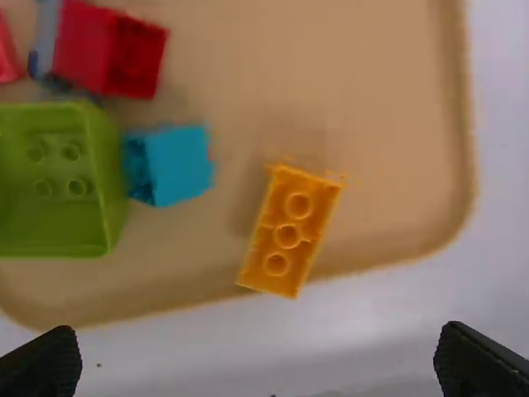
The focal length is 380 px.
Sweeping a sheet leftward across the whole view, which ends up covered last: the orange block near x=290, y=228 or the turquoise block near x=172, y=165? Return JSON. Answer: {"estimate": "the turquoise block"}
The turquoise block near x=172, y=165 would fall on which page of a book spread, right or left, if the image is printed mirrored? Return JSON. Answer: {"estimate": "right"}
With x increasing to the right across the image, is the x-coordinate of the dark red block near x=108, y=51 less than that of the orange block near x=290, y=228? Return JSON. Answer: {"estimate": "yes"}
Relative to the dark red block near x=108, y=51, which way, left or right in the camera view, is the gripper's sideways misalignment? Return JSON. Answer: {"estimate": "right"}
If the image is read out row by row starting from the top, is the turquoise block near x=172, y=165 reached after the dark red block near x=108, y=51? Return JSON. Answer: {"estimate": "yes"}
